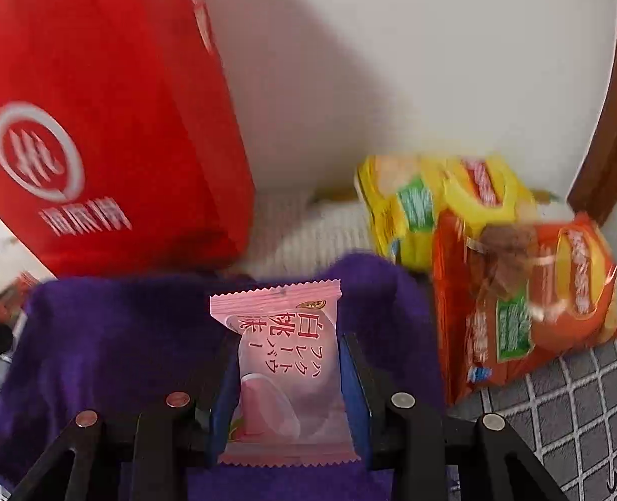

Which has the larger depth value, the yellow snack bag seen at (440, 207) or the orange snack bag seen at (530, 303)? the yellow snack bag
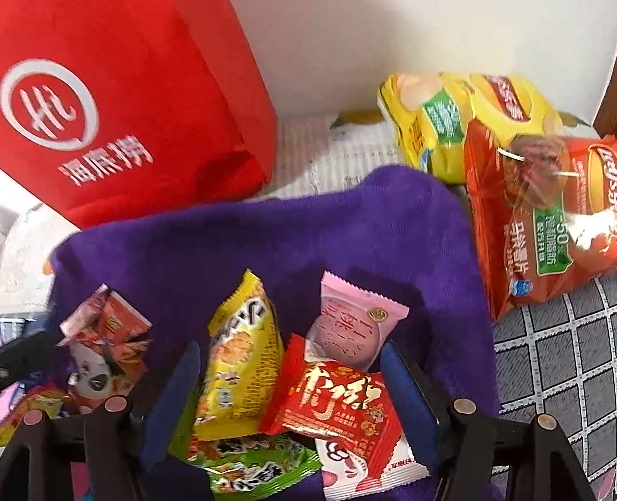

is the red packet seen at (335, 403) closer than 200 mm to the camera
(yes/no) yes
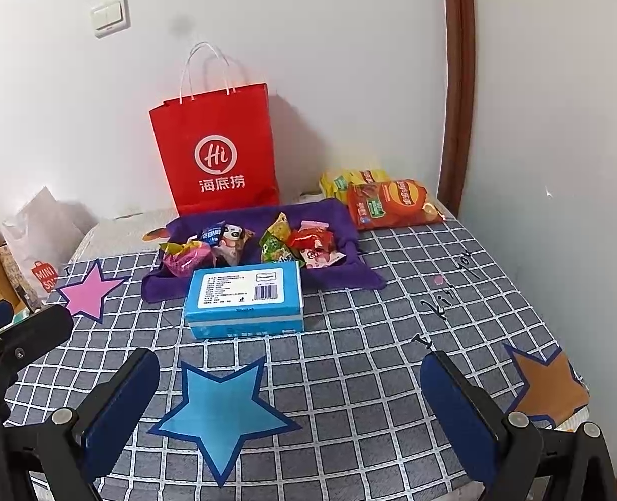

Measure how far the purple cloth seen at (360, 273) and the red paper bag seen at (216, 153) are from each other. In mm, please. approximately 354 mm
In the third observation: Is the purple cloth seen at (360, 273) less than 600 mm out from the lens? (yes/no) yes
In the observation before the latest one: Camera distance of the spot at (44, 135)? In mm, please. approximately 147 mm
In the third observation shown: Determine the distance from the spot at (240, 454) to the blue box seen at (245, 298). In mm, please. approximately 194 mm
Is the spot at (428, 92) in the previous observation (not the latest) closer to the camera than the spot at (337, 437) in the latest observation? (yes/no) yes
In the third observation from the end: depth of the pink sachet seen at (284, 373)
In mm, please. approximately 101 mm
